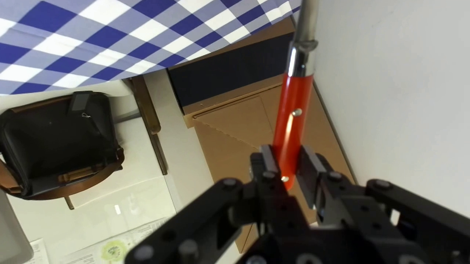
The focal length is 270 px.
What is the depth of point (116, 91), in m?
1.08
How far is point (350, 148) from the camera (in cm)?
101.4
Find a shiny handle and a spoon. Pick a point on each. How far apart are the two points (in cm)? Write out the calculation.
Shiny handle: at (290, 128), depth ≈ 14.4 cm
Spoon: at (296, 88), depth ≈ 13.1 cm
Offset across the image ≈ 1.9 cm
Depth offset = 14.4 - 13.1 = 1.3 cm
Straight-line distance = √(offset across the image² + depth offset²) = √(1.9² + 1.3²) = 2.3 cm
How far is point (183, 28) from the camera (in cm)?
42.3
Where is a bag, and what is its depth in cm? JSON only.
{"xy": [55, 135], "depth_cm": 96.4}
